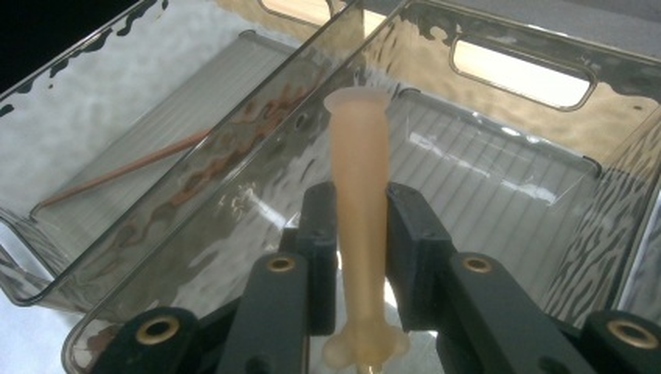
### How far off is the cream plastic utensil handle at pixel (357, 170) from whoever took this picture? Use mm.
~83mm.

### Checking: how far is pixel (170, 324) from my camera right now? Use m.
~0.057m.

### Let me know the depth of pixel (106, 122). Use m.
~0.279m.

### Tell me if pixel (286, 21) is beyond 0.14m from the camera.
Yes.

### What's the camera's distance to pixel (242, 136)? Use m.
~0.191m.

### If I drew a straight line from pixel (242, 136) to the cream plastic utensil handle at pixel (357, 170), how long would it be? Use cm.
~12.5cm.

